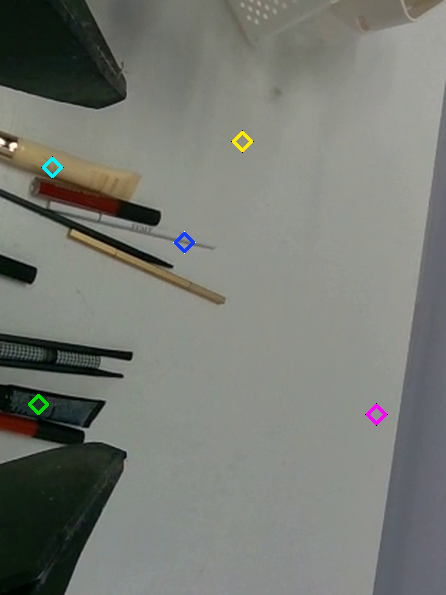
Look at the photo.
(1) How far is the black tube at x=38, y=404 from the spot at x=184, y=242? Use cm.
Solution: about 17.6 cm
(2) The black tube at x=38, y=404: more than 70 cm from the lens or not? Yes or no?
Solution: no
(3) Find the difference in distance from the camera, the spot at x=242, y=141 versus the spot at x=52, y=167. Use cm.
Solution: about 12.1 cm
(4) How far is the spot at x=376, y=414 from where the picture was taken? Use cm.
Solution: about 63.1 cm
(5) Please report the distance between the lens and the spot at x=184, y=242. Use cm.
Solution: about 47.5 cm
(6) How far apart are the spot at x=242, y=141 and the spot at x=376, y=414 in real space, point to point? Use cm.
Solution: about 32.9 cm
